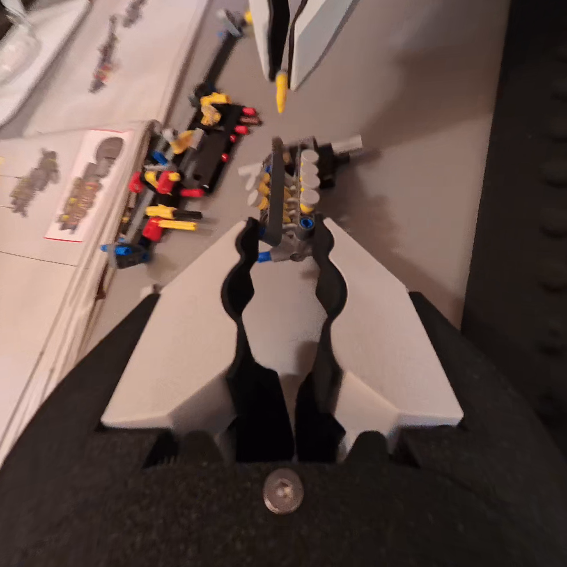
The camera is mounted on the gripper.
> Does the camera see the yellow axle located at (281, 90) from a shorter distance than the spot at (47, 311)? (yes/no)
yes
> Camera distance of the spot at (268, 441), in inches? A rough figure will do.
I'd estimate 6 in.
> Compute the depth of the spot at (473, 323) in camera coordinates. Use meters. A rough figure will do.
0.13 m.
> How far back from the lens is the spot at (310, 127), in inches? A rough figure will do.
8 in from the camera.
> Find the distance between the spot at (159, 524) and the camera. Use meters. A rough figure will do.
It's 0.05 m away.
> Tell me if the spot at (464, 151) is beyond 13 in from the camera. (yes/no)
no
